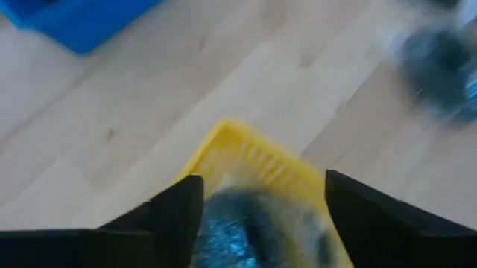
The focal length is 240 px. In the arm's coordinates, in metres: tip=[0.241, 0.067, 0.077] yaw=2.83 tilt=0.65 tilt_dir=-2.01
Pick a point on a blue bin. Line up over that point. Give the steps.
Blue bin: at (80, 22)
Going straight down, the gripper lands at: (254, 184)
Gap right in the image: about -0.133 m
Gap up in the image: about 0.130 m
Image right, in the arm's axes = (cos(yaw), sin(yaw)) = (cos(2.83), sin(2.83)) = (-0.952, 0.307)
Image up, in the arm's axes = (-sin(yaw), cos(yaw)) = (-0.307, -0.952)
Move = gap right * image right + gap up * image up = -0.133 * (-0.952, 0.307) + 0.130 * (-0.307, -0.952) = (0.087, -0.165) m
New position = tip + move = (0.241, 0.067) + (0.087, -0.165) = (0.328, -0.098) m
Length of the move = sqrt(0.087^2 + (-0.165)^2) = 0.187 m
Lined up before moving (within 0.02 m)? 0.187 >= 0.02, so no
